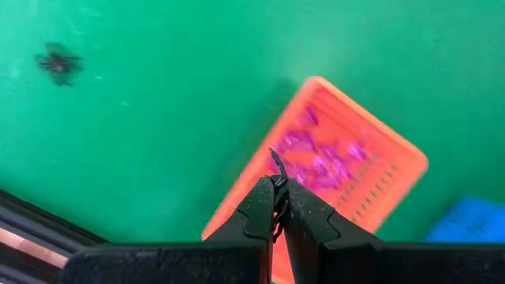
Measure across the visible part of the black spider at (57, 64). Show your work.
Actual size ~ 2.4 cm
Edges: (49, 73), (69, 52)
Size in the image = sqrt((69 - 49)**2 + (73 - 52)**2) = 29 px
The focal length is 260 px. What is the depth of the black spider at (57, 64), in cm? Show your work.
Distance = focal length * actual size / size in the image = 260 * 2.4 / 29 = 21.5 cm
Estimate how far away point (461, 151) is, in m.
0.260
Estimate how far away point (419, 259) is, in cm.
3.5
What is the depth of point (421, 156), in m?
0.191
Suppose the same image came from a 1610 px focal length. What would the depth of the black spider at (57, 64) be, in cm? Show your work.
Distance = focal length * actual size / size in the image = 1610 * 2.4 / 29 = 133.2 cm
